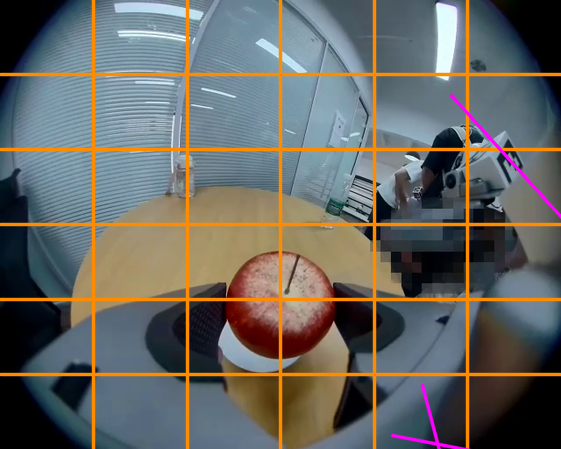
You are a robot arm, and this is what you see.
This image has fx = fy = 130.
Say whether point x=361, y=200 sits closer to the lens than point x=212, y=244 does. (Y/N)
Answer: N.
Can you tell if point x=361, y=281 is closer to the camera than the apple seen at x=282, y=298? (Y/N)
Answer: N.
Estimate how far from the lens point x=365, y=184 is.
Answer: About 121.5 inches.
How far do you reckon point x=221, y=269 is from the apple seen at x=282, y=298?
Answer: About 9.2 inches.
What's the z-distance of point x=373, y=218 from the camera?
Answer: About 49.2 inches.
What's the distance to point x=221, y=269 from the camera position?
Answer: About 9.9 inches.
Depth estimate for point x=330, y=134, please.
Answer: About 56.1 inches.
